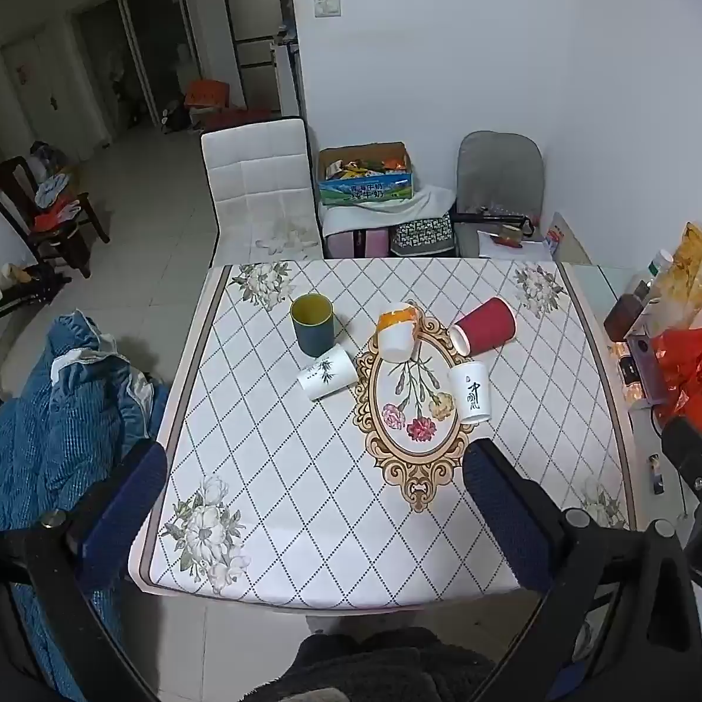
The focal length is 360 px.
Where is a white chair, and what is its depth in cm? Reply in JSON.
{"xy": [260, 194], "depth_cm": 128.7}
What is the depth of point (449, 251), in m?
1.270
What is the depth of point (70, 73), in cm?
266.3
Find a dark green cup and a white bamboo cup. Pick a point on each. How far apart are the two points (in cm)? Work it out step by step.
Dark green cup: at (312, 325), depth: about 56.7 cm
White bamboo cup: at (328, 373), depth: about 56.0 cm
Offset in the image plane: about 7.8 cm
Depth offset = 56.7 - 56.0 = 0.7 cm
Total distance = sqrt(offset in the image plane^2 + depth offset^2) = sqrt(7.8^2 + 0.7^2) = 7.8 cm
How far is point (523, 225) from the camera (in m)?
1.196
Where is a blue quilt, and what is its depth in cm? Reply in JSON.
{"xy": [57, 425], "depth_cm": 81.6}
